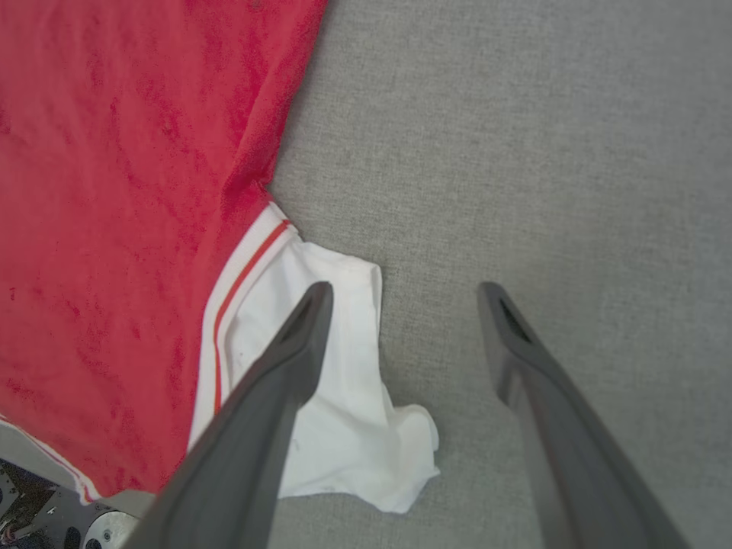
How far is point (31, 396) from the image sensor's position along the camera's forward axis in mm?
217

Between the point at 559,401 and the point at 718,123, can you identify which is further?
the point at 718,123

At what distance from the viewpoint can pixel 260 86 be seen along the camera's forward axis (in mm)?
193

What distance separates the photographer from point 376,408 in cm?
15.8

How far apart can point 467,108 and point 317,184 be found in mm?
80

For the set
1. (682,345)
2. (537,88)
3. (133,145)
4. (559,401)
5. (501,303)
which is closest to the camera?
(559,401)

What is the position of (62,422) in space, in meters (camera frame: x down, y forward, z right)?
(0.080, 0.210, -0.163)

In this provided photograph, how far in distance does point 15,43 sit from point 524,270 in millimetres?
338

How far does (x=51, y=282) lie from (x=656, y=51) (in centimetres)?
33.1

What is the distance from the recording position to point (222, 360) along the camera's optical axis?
179 mm

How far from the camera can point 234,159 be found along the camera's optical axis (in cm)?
18.8

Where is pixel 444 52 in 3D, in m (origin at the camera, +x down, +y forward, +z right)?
(-0.109, 0.178, 0.038)

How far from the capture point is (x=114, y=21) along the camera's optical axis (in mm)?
224

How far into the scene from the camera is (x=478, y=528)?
6.31 inches

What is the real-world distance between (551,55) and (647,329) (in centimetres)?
13.4

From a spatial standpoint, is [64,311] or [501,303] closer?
[501,303]

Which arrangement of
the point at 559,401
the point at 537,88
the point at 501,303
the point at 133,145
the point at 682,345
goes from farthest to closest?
the point at 133,145, the point at 537,88, the point at 682,345, the point at 501,303, the point at 559,401

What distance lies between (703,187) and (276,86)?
0.205m

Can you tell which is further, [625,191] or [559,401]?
[625,191]

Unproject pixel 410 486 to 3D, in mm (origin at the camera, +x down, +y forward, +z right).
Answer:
(90, 156, 19)

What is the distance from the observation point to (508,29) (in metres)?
0.173

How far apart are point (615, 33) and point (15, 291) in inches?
13.65

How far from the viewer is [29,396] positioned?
0.217 m
